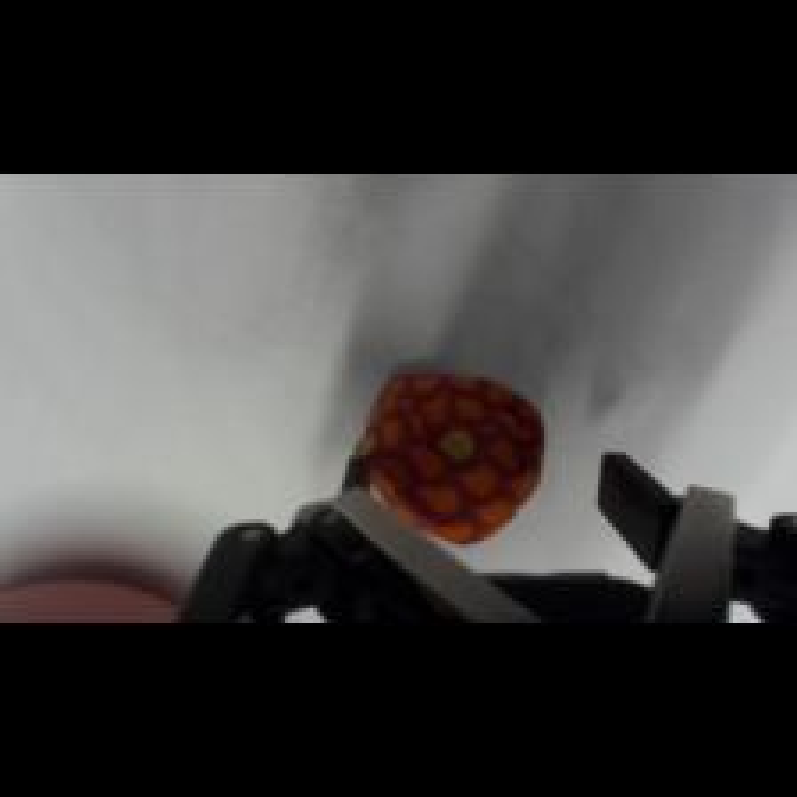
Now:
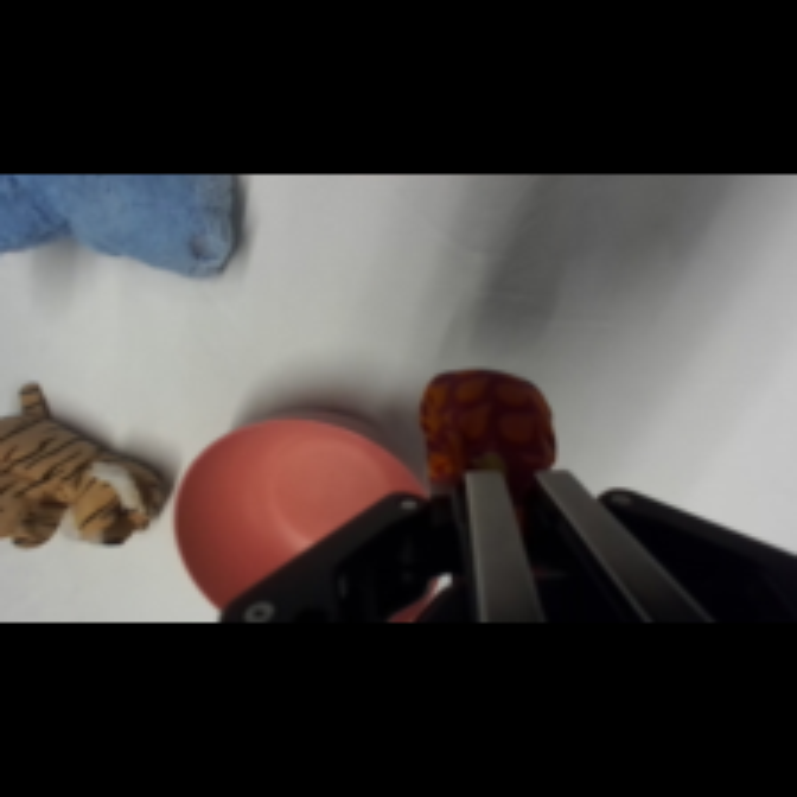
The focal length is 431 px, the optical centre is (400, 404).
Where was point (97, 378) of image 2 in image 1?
out of view
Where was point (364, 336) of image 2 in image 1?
[131, 467]
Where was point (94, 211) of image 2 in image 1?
out of view
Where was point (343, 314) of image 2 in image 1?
[94, 439]
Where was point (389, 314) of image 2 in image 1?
[162, 437]
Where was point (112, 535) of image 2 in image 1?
out of view
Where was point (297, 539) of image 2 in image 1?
out of view
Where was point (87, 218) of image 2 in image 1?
out of view
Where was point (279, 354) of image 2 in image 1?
[7, 495]
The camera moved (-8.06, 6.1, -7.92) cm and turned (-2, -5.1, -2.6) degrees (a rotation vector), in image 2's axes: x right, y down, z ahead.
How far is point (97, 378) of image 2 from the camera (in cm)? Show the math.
Match in image 1: out of view, so can't triangulate
Depth by eye ≈ 31.0 cm
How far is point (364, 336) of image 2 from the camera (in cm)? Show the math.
Match in image 1: (131, 467)
Lens distortion: small
Without the rotation = (131, 467) rotated by (2, 5.1, 2.6) degrees = (180, 438)
Shift in x = 180 − 364 = -184 px
Pixels from centre = 180 − 400 = -220 px
Depth = (focal length × move right − pixels from centre × move ahead) / shift = (431 × (-8.06) − (-220) × (-7.92)) / (-184) = (-3473.86 − 1742.4) / (-184) = -5216.26 / (-184) = 28.3 cm
